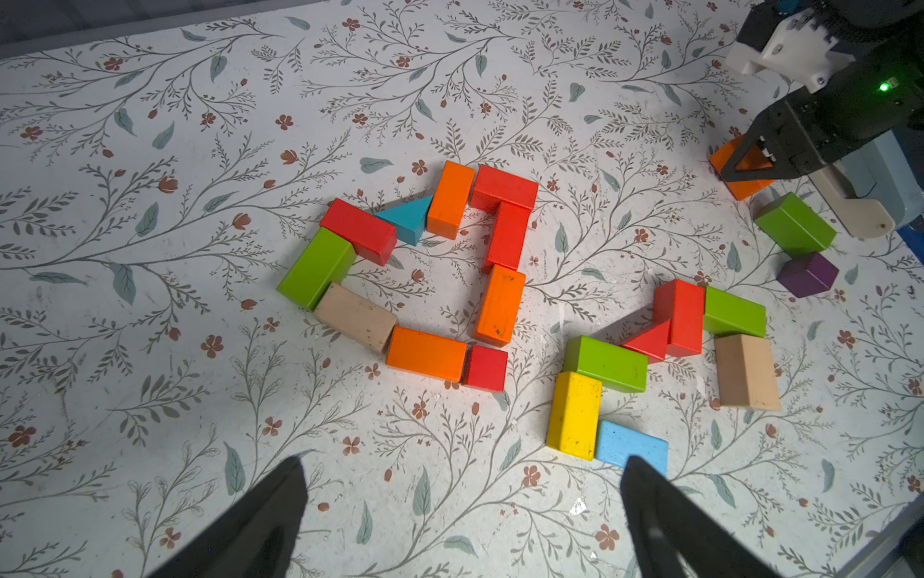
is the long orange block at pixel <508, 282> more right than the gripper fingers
Yes
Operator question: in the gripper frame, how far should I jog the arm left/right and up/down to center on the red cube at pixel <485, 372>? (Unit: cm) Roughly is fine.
Right: 2 cm, then down: 8 cm
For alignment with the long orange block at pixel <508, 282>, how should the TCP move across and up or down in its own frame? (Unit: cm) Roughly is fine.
Right: 4 cm, then down: 3 cm
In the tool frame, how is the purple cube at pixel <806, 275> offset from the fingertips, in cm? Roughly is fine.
Right: 35 cm, then down: 5 cm, then forward: 23 cm
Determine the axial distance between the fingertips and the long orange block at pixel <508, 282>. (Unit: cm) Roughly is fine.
Approximately 19 cm
